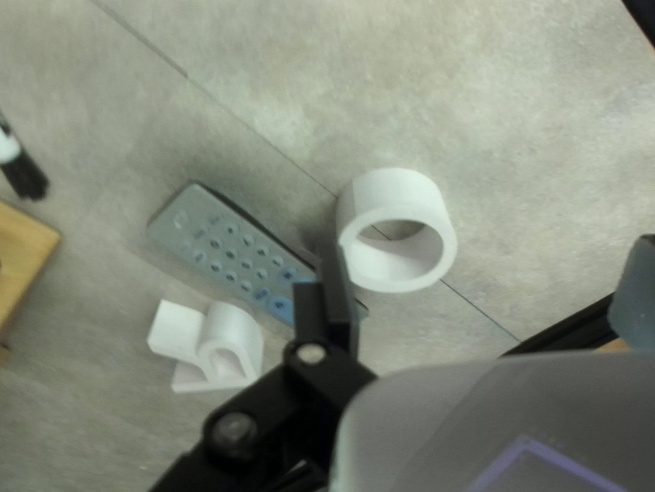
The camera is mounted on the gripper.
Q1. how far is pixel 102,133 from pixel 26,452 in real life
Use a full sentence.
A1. The estimated distance from pixel 102,133 to pixel 26,452 is 379 millimetres.

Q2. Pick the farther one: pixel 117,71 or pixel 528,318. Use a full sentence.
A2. Of the two, pixel 117,71 and pixel 528,318, the farther is pixel 528,318.

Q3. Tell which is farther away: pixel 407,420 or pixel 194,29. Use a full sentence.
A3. For pixel 407,420 versus pixel 194,29, the deeper object is pixel 194,29.

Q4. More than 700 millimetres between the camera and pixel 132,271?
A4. no

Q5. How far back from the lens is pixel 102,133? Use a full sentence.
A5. Seen from the camera, pixel 102,133 lies at a depth of 279 millimetres.

